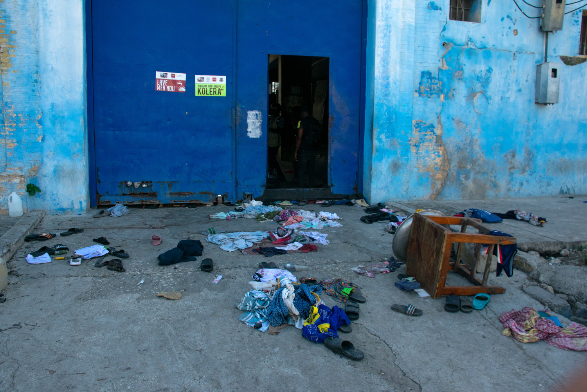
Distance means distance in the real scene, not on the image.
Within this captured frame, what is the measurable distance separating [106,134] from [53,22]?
1.88m

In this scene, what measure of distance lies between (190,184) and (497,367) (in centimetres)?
597

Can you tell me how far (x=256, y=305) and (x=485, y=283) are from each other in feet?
7.43

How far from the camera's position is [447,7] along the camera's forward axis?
25.5 feet

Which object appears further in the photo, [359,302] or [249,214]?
[249,214]

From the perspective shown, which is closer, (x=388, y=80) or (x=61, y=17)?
(x=61, y=17)

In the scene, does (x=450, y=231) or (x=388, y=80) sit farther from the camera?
(x=388, y=80)

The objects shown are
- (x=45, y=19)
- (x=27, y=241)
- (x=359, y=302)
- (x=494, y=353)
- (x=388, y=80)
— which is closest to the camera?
(x=494, y=353)

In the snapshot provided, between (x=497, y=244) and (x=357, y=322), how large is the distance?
61.8 inches

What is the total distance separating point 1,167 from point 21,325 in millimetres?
4240

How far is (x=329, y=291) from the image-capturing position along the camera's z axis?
384cm

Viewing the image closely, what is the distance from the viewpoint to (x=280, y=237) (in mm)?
5469

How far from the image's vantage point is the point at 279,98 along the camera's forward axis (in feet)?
46.3

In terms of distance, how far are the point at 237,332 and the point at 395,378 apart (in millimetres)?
1242

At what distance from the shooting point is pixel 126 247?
4.97m

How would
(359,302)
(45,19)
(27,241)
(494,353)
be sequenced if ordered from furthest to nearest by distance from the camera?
(45,19) → (27,241) → (359,302) → (494,353)

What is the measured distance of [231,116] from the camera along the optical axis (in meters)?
7.54

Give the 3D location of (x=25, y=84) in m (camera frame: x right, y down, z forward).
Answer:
(-4.23, -1.76, 6.23)

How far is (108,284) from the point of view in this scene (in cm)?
393

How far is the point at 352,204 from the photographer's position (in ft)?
26.0

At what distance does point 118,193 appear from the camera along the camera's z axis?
23.6ft

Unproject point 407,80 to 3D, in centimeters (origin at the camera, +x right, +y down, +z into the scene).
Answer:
(224, -226, 774)

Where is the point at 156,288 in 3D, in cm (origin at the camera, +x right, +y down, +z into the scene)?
(-134, 90, 385)
